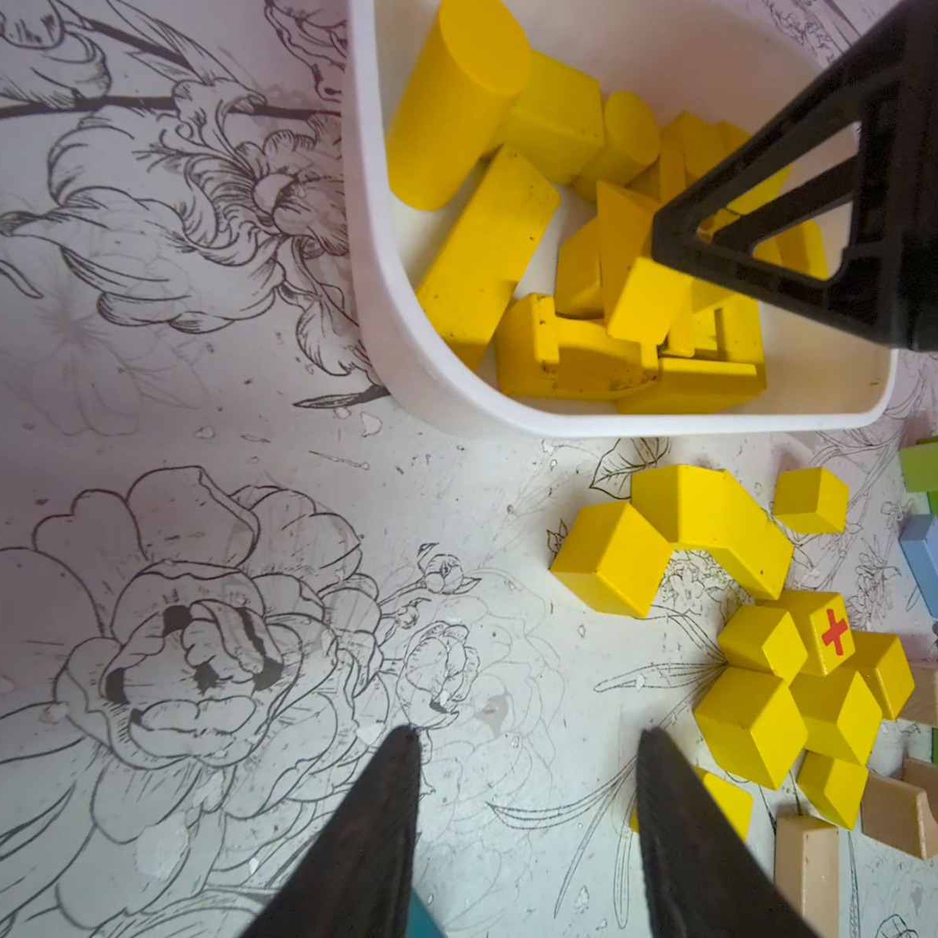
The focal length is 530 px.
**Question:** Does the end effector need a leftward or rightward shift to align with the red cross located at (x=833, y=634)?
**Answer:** right

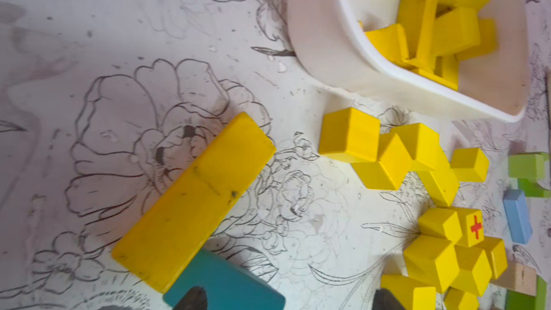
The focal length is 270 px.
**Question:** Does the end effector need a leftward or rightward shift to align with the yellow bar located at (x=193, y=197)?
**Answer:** left

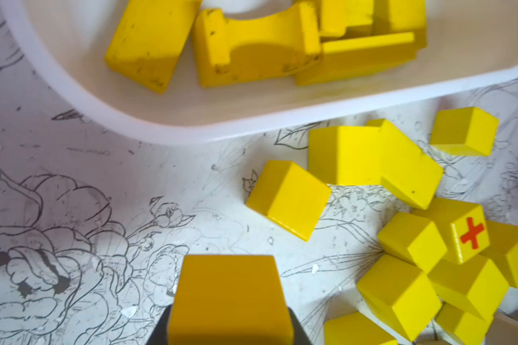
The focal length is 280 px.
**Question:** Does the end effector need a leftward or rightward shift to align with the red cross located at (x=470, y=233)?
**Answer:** right

